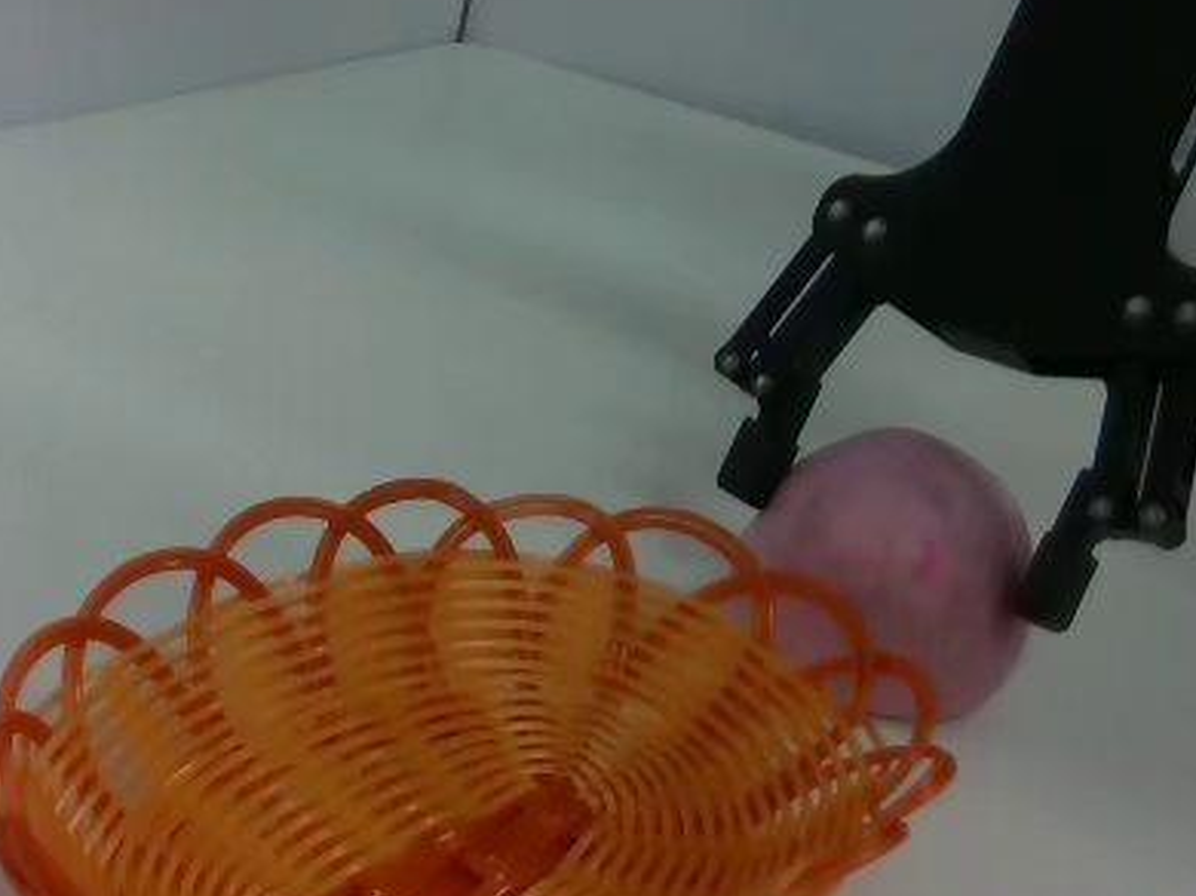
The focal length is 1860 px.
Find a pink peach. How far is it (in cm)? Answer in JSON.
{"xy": [909, 584], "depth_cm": 37.4}
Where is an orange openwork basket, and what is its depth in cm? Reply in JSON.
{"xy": [449, 826], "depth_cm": 32.1}
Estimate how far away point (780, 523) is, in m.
0.394
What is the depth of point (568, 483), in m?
0.467
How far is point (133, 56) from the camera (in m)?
0.679
